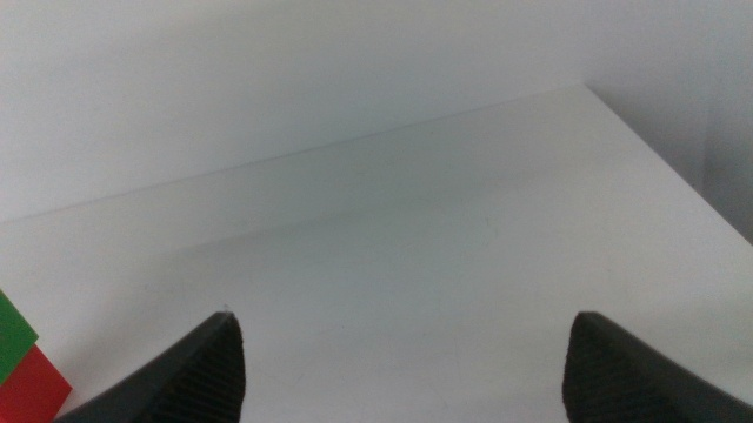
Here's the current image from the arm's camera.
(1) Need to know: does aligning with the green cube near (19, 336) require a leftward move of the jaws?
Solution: Yes
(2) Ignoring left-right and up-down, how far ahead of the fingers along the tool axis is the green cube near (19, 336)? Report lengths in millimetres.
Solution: ~185 mm
